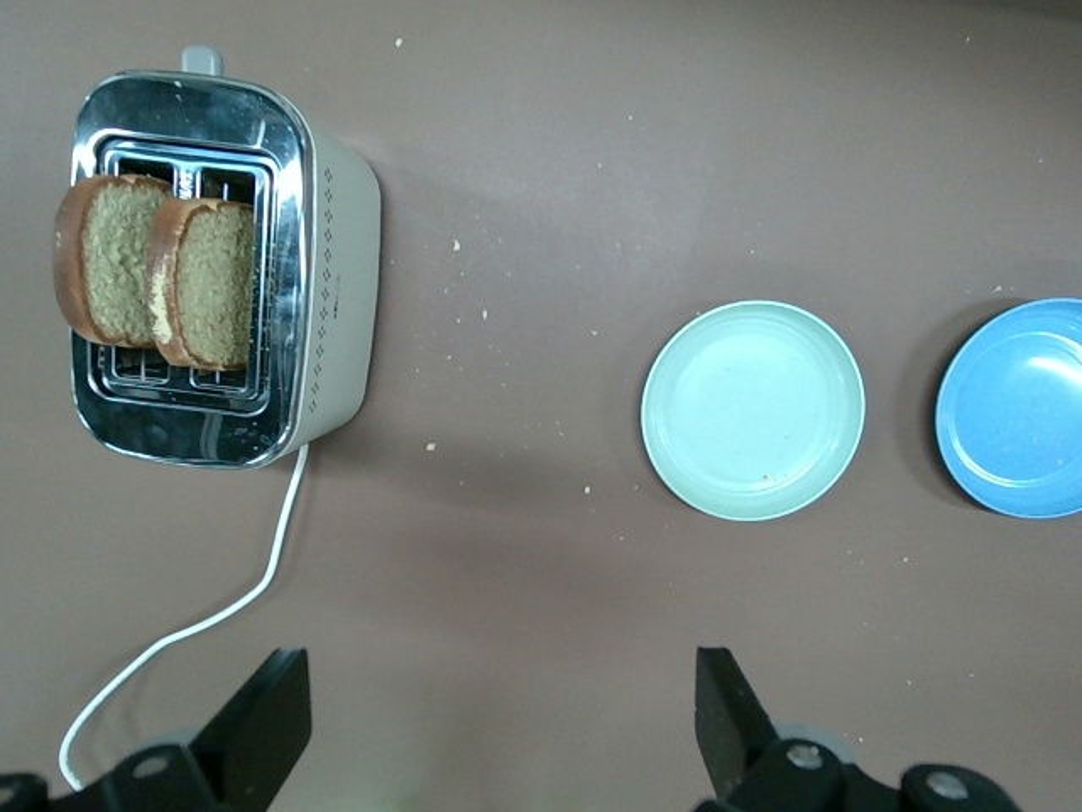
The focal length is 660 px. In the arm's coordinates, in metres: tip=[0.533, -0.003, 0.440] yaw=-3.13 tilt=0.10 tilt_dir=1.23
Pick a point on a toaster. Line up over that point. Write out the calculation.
Toaster: pixel (220, 136)
Going straight down, the gripper lands at: (551, 395)
Gap right in the picture ≈ -0.193 m
Gap up in the picture ≈ 0.191 m
Picture right, in the arm's axes = (cos(yaw), sin(yaw)) = (cos(-3.13), sin(-3.13)) = (-1.000, -0.012)
Picture up, in the arm's axes = (-sin(yaw), cos(yaw)) = (0.012, -1.000)
Move = gap right × picture right + gap up × picture up = -0.193 × (-1.000, -0.012) + 0.191 × (0.012, -1.000) = (0.195, -0.189) m
Target = tip + move = (0.533, -0.003) + (0.195, -0.189) = (0.728, -0.192) m
Length of the move = √(0.195² + (-0.189)²) = 0.272 m
Lined up before moving (within 0.02 m)? 0.272 ≥ 0.02, so no
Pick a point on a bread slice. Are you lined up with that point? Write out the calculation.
Bread slice: pixel (107, 212)
Going straight down, the gripper lands at: (551, 395)
Gap right in the picture ≈ -0.251 m
Gap up in the picture ≈ 0.145 m
Picture right, in the arm's axes = (cos(yaw), sin(yaw)) = (cos(-3.13), sin(-3.13)) = (-1.000, -0.012)
Picture up, in the arm's axes = (-sin(yaw), cos(yaw)) = (0.012, -1.000)
Move = gap right × picture right + gap up × picture up = -0.251 × (-1.000, -0.012) + 0.145 × (0.012, -1.000) = (0.253, -0.142) m
Target = tip + move = (0.533, -0.003) + (0.253, -0.142) = (0.786, -0.145) m
Length of the move = √(0.253² + (-0.142)²) = 0.290 m
Lined up (within 0.02 m)? 0.290 ≥ 0.02, so no
